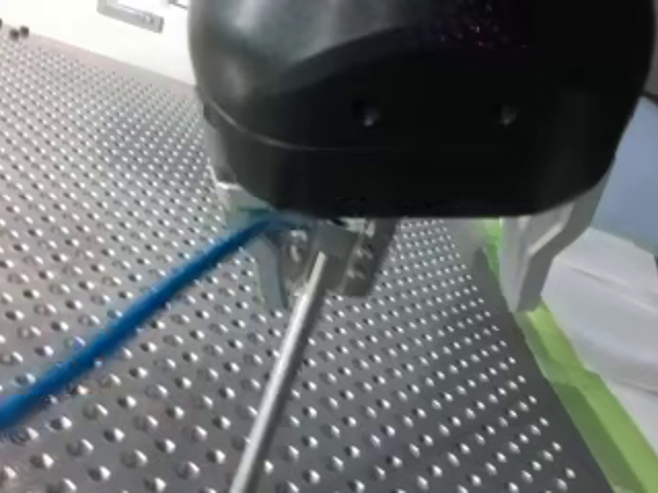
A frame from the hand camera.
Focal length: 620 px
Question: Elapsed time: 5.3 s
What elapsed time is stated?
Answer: The stated elapsed time is 5.3 s.

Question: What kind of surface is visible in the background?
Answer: A grey, dotted metallic surface.

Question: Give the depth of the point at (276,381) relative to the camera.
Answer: About 198 millimeters from the camera.

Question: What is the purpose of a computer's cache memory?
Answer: Cache memory stores frequently used data so that the processor can access it more quickly.

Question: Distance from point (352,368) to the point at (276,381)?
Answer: Best guess: 146 millimeters.

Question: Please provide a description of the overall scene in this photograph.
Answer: A black, rounded device housing fills the upper part of the view, with metallic parts beneath it and a white piece at its right side. A blue cable and a thin silver rod extend from the area below the housing towards the lower part of the image. Behind them lies a grey metallic surface covered in a regular pattern of small dots, with a bright green strip along its right edge.

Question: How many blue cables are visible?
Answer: One blue cable.

